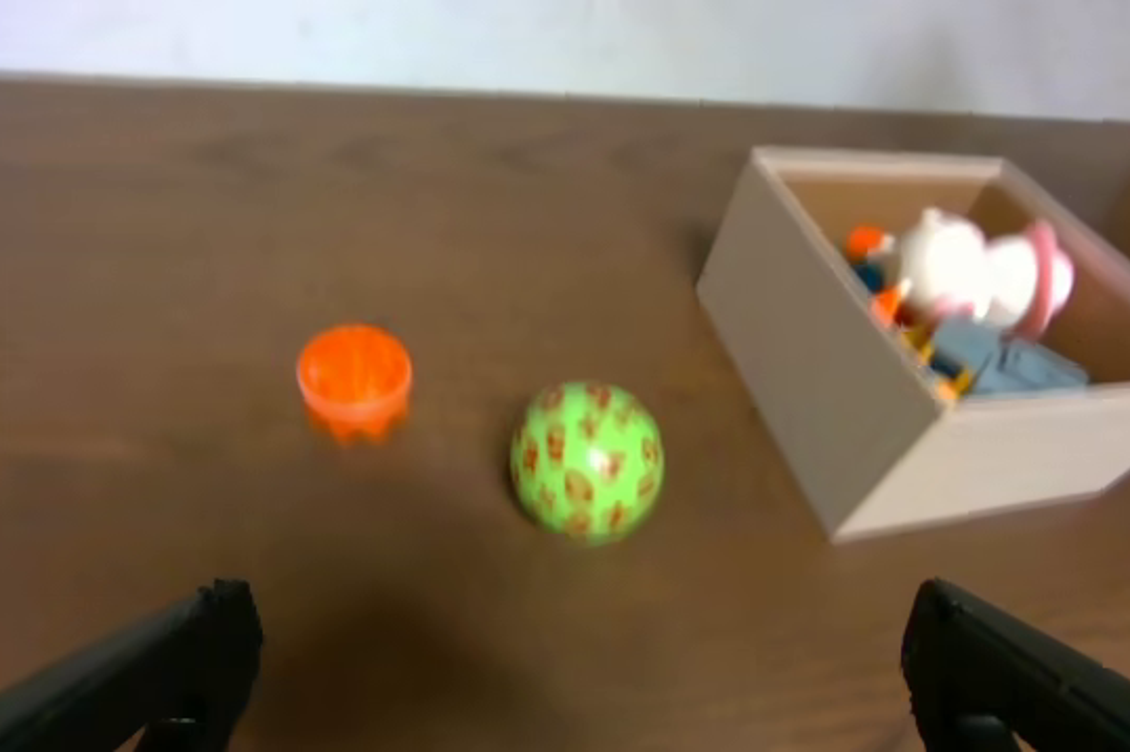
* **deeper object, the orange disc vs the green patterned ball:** The orange disc
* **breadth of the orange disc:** 5.0 centimeters
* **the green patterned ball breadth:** 6.2 centimeters
